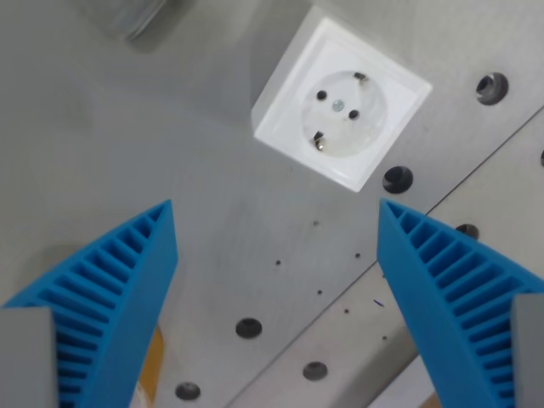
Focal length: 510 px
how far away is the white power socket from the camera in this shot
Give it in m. I'd estimate 0.250 metres.
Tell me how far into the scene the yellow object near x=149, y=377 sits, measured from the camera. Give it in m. 0.320 metres, roughly.
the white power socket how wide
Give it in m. 0.071 metres wide.
